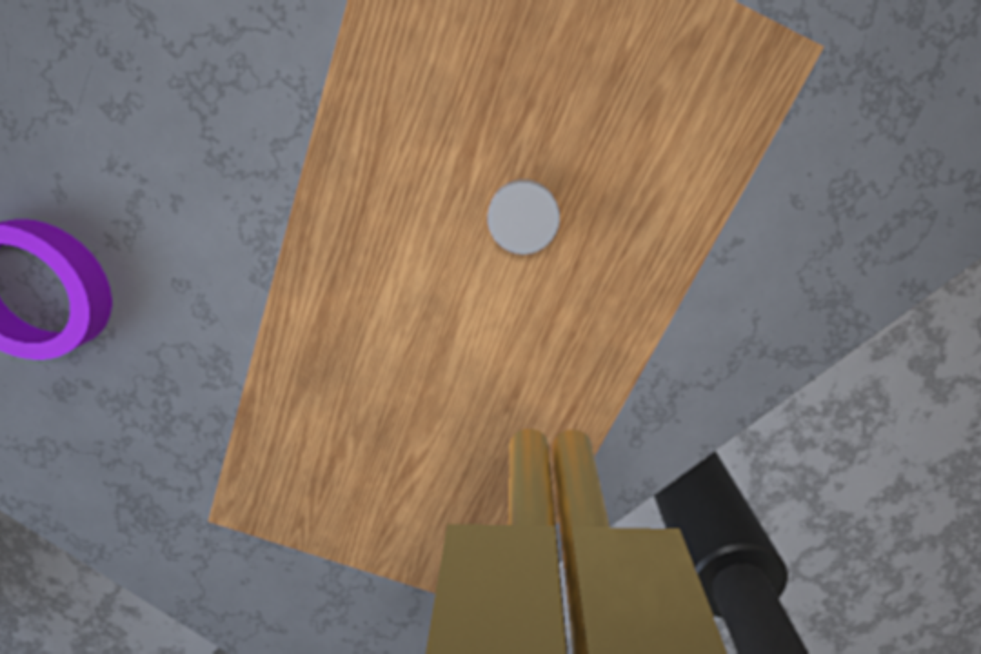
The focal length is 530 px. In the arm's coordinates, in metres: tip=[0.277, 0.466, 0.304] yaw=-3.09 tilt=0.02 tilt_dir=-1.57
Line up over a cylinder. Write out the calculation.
Cylinder: pixel (524, 217)
Spot straight below the gripper: (527, 239)
Error right in the picture ≈ -0.003 m
Error up in the picture ≈ 0.015 m
Picture right, in the arm's axes = (cos(yaw), sin(yaw)) = (cos(-3.09), sin(-3.09)) = (-0.999, -0.052)
Picture up, in the arm's axes = (-sin(yaw), cos(yaw)) = (0.052, -0.999)
Move = error right × picture right + error up × picture up = -0.003 × (-0.999, -0.052) + 0.015 × (0.052, -0.999) = (0.004, -0.015) m
New position = tip + move = (0.277, 0.466) + (0.004, -0.015) = (0.281, 0.451) m
Distance to move = √(0.004² + (-0.015)²) = 0.016 m
Lined up already (within 0.02 m)? 0.016 < 0.02, so yes
